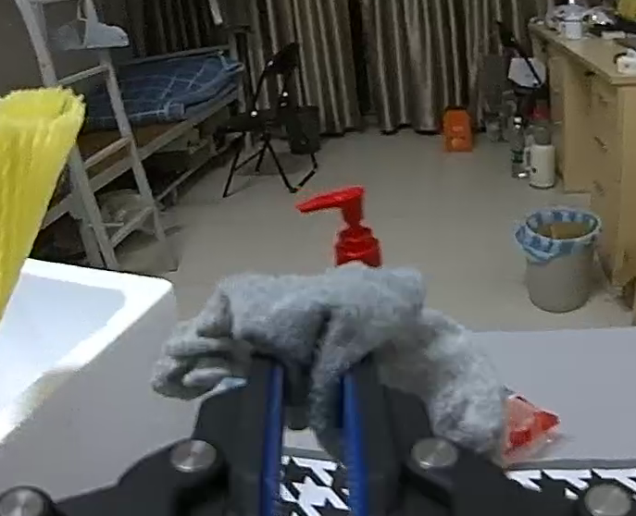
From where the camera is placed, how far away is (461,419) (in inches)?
4.58

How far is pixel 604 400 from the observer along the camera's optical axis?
39.8cm

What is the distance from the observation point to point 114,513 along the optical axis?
2.63 inches

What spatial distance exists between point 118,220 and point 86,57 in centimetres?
148.5

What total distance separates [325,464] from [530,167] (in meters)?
2.550

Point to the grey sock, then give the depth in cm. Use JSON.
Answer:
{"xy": [329, 338], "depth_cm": 11.1}

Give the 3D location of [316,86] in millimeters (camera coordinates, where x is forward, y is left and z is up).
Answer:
(3750, 11, 1167)

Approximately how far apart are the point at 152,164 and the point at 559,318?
241.4 cm

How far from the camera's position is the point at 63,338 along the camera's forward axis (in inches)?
14.64

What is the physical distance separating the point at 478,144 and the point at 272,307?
11.304ft

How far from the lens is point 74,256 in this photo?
229.6 cm

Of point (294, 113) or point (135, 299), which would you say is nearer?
point (135, 299)

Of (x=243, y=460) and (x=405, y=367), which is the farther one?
(x=405, y=367)

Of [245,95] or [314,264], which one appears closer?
[314,264]

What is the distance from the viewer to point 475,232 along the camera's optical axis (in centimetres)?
232.9

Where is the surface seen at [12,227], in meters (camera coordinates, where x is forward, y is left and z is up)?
(0.167, 0.100, 0.008)

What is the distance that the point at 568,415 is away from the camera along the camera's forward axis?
0.393 meters

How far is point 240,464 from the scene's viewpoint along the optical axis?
8.2cm
